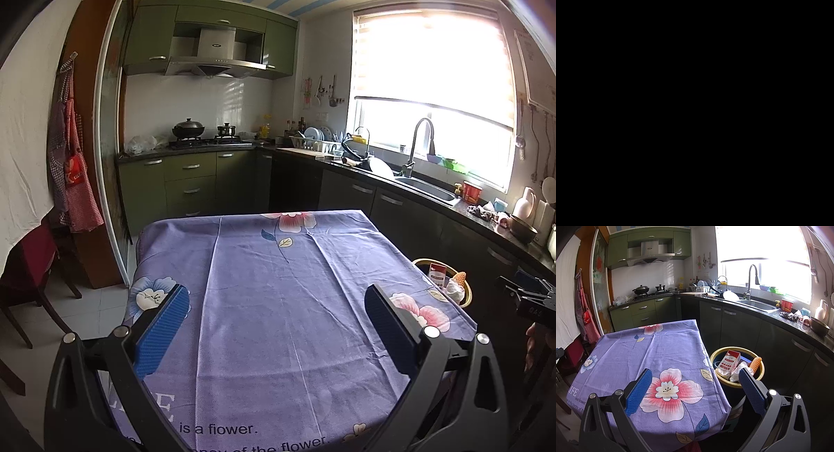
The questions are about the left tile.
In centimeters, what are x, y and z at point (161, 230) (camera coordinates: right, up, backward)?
(-28.8, -0.6, -48.1)

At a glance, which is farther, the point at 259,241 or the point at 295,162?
the point at 295,162

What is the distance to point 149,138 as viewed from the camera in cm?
155.5

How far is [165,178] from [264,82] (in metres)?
1.61

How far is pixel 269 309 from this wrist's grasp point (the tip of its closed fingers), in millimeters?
214

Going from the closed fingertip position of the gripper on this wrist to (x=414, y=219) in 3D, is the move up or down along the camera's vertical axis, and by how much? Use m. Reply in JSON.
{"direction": "up", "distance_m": 0.069}

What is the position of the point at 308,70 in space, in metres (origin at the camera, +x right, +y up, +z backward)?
(0.340, 1.647, -1.787)

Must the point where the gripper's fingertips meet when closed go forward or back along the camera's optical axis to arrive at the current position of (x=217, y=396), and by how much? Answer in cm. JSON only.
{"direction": "forward", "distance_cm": 5.3}

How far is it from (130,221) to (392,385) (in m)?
1.93

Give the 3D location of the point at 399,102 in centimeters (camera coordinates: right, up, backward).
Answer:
(95.7, 96.6, -124.1)

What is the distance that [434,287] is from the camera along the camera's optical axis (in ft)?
1.21

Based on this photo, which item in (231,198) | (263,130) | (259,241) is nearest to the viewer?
(259,241)

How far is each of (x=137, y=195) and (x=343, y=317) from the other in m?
1.74

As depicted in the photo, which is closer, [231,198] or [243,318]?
[243,318]

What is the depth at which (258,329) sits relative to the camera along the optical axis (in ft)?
0.94

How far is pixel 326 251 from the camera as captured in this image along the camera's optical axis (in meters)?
0.48

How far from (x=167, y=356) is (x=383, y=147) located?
5.696 ft

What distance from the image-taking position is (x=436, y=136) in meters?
1.09

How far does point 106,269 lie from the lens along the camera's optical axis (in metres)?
1.05

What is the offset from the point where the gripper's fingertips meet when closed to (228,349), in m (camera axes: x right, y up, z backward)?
(-0.064, -0.128, -0.118)

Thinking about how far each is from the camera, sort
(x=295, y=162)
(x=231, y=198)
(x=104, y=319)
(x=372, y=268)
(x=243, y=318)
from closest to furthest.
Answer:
(x=243, y=318) < (x=372, y=268) < (x=104, y=319) < (x=295, y=162) < (x=231, y=198)

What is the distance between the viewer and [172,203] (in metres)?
1.67

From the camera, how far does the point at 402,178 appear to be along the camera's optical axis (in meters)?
1.12

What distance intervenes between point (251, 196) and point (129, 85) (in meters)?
1.75

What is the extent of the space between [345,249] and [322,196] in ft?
2.89

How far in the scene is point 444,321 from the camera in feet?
0.91

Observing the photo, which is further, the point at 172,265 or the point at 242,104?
the point at 242,104
